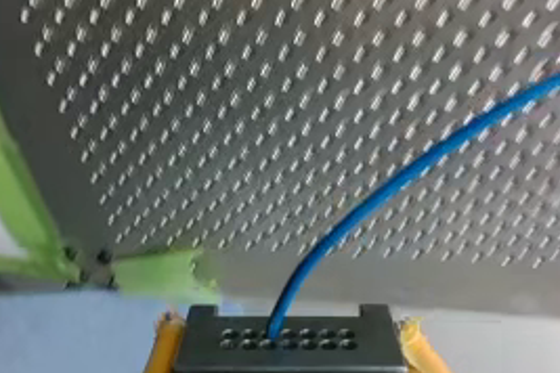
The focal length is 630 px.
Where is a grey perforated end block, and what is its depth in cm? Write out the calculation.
Position in the image: (288, 353)
Endpoints: (175, 357), (403, 357)
Span in pixels = 403 - 175 = 228 px
Real span ≈ 4.0 cm
Distance = focal length × real span / span in pixels = 630 × 4.0 / 228 = 11.1 cm
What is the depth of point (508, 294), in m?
0.461
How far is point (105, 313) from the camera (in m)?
0.546
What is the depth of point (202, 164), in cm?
40.9
